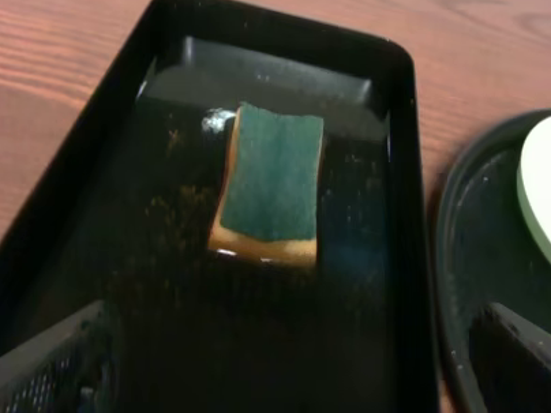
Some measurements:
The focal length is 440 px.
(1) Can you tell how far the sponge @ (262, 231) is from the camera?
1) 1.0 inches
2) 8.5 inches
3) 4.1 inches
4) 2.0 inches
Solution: 2)
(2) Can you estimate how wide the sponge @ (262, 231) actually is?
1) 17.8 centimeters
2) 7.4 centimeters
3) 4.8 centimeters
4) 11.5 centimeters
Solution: 3)
